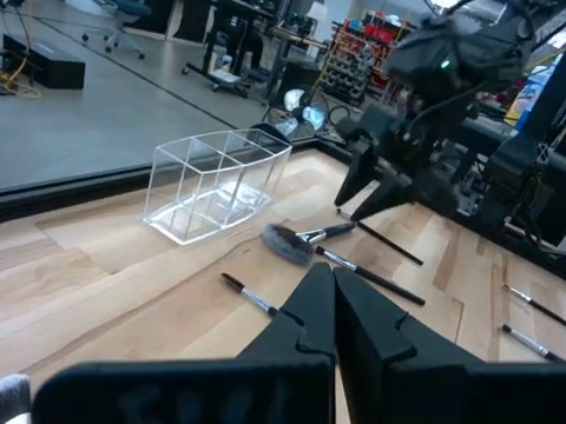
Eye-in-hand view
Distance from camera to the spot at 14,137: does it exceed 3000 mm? No
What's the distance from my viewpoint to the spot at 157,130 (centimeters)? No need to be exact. Around 222 cm
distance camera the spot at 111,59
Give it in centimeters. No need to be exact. Around 285 cm
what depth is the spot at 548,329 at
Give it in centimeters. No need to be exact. Around 35 cm
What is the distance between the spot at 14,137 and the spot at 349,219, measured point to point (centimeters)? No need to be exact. Around 193 cm
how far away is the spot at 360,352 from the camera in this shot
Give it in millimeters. Around 73 mm
